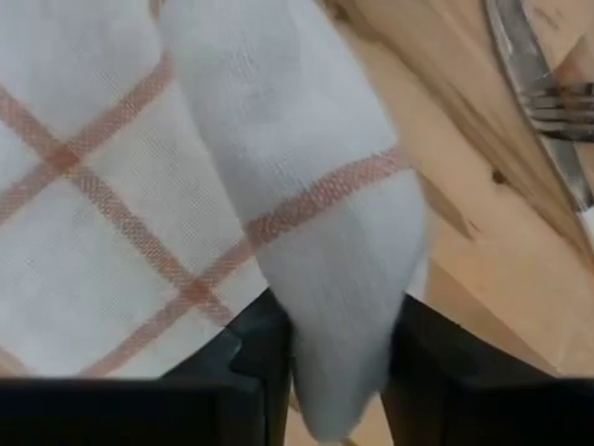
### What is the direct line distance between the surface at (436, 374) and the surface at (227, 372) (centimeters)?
Close to 4 centimeters.

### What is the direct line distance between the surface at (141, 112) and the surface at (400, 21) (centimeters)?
Close to 11 centimeters.

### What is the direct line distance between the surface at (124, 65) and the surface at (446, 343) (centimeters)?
Close to 14 centimeters.

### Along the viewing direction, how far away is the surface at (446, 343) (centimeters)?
I'd say 7 centimeters.

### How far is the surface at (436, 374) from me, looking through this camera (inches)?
It's about 3 inches away.

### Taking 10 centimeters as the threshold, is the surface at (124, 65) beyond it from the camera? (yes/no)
Yes.

